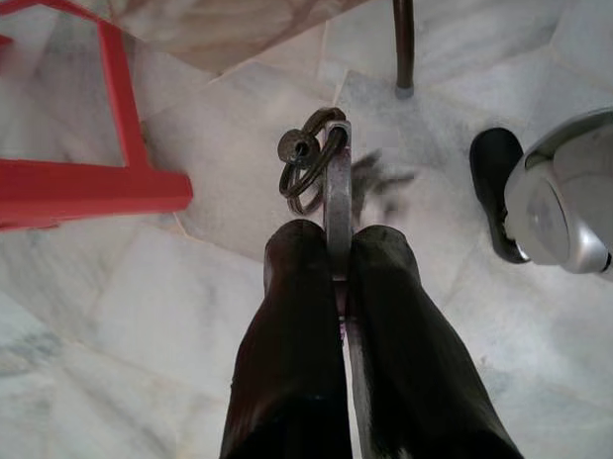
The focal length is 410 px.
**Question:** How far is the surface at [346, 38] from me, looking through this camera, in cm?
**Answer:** Depth: 61.0 cm.

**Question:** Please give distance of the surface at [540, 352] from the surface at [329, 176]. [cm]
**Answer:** Looks like 66.7 cm.

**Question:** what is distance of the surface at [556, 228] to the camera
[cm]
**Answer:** 27.6 cm, roughly.

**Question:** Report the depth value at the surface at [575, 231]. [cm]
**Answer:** Approximately 25.5 cm.

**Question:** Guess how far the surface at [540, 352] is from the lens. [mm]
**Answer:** 615 mm, roughly.

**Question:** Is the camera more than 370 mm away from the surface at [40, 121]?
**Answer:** yes

